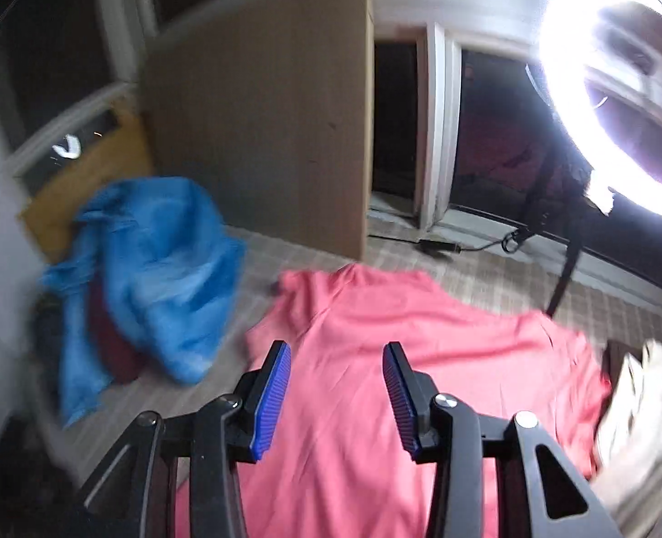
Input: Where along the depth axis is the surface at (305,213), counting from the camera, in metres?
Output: Approximately 0.437 metres
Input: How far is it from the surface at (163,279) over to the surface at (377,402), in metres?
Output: Approximately 0.344 metres
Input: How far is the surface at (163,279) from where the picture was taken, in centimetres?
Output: Approximately 37.1 centimetres
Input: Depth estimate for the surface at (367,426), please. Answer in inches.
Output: Approximately 10.5 inches
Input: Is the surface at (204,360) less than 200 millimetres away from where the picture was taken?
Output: No
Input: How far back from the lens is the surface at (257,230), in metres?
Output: Approximately 0.523 metres
